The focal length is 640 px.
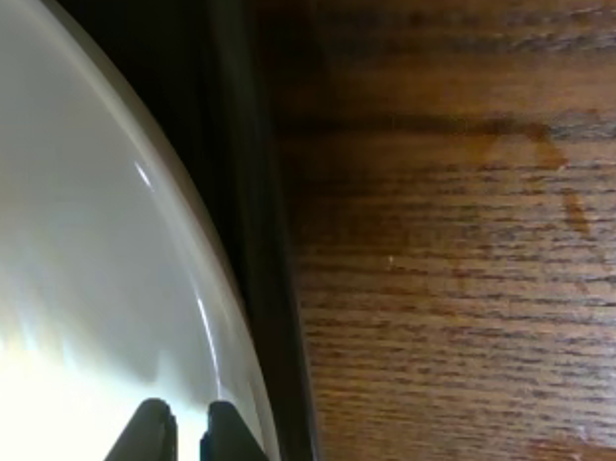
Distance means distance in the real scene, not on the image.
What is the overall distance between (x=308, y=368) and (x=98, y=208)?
0.04m

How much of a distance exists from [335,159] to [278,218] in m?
0.01

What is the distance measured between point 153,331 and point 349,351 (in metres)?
0.03

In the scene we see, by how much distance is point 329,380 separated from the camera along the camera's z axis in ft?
0.34

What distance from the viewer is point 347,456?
110 millimetres

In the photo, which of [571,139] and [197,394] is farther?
[197,394]

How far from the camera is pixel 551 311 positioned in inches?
3.68

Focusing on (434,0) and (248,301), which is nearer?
(434,0)

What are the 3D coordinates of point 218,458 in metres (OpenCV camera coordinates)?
(-0.010, 0.026, 0.075)

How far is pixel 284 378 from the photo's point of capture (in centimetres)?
10.6

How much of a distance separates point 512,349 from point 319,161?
0.04 metres

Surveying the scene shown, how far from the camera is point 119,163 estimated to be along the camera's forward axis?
0.302 feet

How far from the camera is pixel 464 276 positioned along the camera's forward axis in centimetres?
9.4

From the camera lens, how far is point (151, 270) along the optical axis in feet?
0.32

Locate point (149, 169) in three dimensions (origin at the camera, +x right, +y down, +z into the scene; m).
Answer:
(-0.023, -0.009, 0.091)

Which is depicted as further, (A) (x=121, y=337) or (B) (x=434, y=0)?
(A) (x=121, y=337)

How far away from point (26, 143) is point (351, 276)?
53 millimetres

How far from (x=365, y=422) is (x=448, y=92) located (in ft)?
0.18

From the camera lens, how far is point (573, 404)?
0.10m

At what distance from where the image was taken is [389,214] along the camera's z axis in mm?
92

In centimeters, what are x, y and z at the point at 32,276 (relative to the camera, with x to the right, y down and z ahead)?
(-4.7, 0.8, 10.3)
